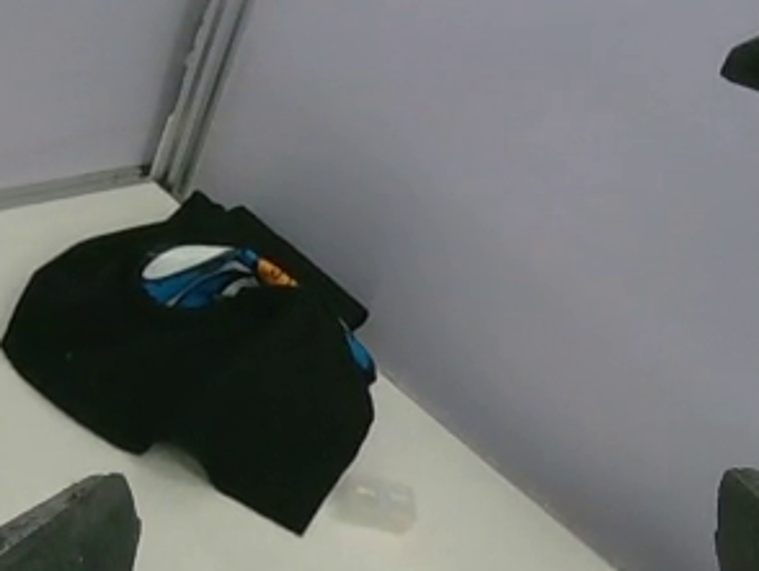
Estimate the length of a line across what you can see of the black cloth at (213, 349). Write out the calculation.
Real size ≈ 29.2 cm
Edge pixels: (65, 250), (359, 447)
Size in the image = √((359 − 65)² + (447 − 250)²) = 354 px
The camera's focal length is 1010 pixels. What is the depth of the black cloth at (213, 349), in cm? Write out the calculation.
Distance = focal length × real size / size in the image = 1010 × 29.2 / 354 = 83.3 cm
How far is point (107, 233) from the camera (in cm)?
86.2
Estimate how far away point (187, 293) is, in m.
0.827
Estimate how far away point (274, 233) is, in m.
1.053
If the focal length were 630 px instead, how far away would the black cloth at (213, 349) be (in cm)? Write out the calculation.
Distance = focal length × real size / size in the image = 630 × 29.2 / 354 = 52.0 cm
